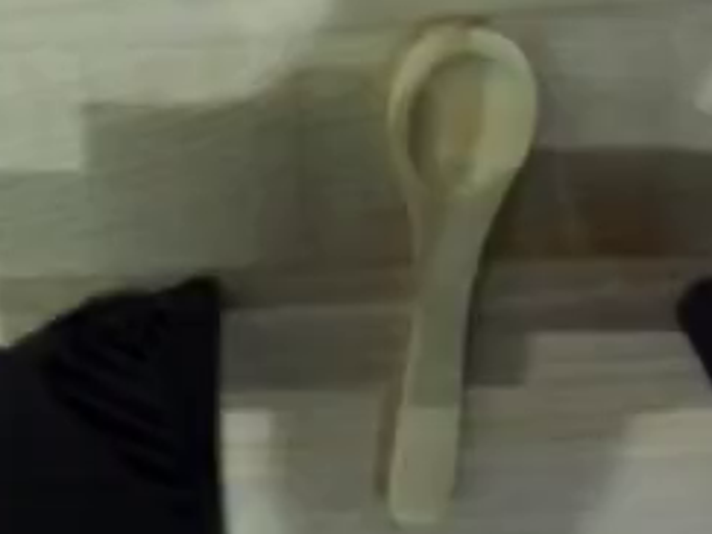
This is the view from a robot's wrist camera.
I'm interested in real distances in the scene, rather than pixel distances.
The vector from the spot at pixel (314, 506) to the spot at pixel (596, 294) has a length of 0.08 m.
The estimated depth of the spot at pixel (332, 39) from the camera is 0.18 m.
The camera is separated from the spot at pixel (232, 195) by 0.19 m.
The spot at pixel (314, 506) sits 0.24 m from the camera.
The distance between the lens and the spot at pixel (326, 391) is 0.22 m.
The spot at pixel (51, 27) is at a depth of 0.17 m.
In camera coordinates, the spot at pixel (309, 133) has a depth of 0.19 m.
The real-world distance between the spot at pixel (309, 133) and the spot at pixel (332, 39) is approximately 0.02 m.
